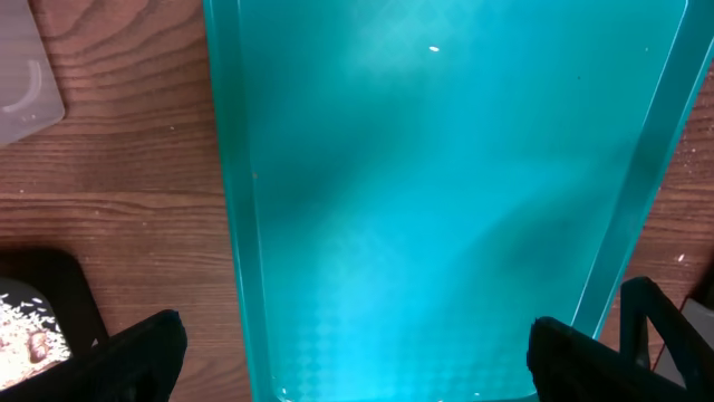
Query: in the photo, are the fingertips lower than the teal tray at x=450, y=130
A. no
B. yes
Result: B
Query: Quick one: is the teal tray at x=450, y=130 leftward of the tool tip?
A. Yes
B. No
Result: B
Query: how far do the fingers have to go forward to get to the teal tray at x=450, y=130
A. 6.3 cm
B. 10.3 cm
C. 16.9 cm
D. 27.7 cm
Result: C
